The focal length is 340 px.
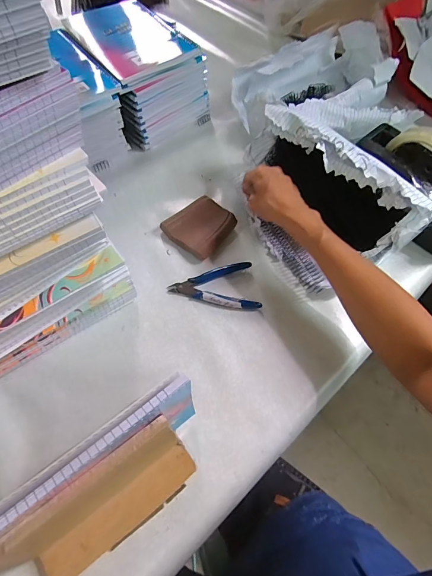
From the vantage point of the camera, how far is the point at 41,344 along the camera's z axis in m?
0.407

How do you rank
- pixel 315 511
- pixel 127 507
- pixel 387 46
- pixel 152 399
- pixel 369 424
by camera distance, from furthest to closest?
pixel 369 424, pixel 387 46, pixel 315 511, pixel 127 507, pixel 152 399

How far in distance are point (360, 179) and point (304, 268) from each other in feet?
0.439

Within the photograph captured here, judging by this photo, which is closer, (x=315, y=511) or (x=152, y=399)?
(x=152, y=399)

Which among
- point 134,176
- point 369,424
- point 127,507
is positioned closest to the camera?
point 127,507

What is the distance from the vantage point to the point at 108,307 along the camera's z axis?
0.436 metres

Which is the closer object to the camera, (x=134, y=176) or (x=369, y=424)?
(x=134, y=176)

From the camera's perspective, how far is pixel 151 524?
1.098ft

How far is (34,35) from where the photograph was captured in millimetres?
195

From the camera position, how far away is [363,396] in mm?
1192

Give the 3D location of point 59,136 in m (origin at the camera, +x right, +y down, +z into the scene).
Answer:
(-0.117, -0.113, 0.252)

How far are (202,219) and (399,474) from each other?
1.116m

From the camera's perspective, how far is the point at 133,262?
49.1 centimetres

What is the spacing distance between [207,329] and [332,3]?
71.9cm

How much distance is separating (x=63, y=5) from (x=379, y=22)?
749 millimetres

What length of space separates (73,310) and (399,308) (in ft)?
1.162

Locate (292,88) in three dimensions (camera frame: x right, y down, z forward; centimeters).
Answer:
(14.8, -38.6, 65.4)

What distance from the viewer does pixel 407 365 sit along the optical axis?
346mm

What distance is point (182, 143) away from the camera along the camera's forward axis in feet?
2.018

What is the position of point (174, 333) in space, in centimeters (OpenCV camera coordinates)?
(-5.4, 5.9, 43.8)

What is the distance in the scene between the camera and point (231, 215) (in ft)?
1.678

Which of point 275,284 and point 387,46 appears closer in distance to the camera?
point 275,284

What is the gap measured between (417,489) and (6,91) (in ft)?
4.532
